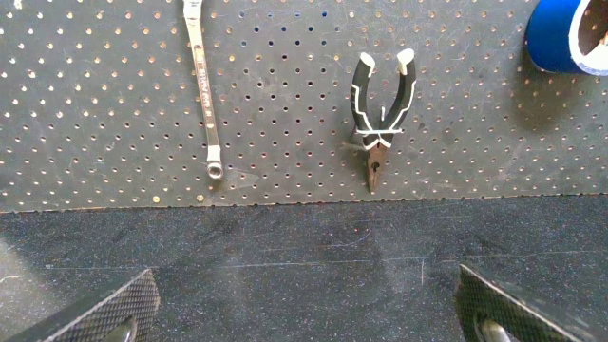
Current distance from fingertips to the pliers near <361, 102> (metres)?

0.222 m.

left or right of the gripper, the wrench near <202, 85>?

Left.

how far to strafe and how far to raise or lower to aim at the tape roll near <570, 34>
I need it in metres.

0.217 m to the right / 0.063 m up.

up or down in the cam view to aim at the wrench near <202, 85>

Up.

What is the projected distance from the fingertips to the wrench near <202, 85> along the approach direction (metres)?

0.226 m.

